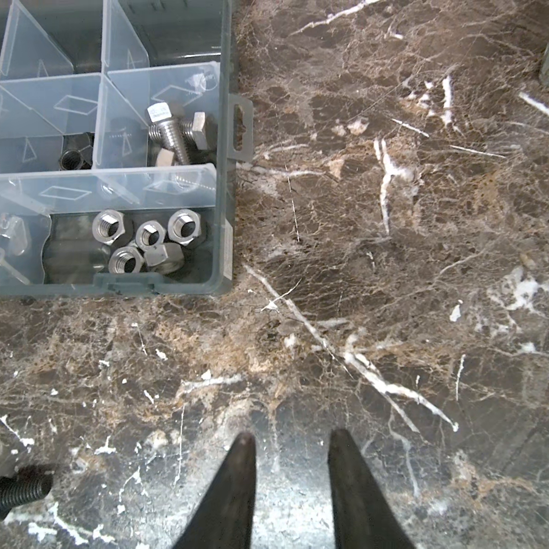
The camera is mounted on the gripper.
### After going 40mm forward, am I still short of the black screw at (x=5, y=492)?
Yep.

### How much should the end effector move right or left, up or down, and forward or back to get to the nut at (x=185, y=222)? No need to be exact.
77mm to the left; 16mm up; 156mm forward.

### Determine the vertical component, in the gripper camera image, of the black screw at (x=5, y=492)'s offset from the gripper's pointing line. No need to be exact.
115mm down.

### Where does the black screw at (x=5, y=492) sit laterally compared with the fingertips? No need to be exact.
179mm to the left.

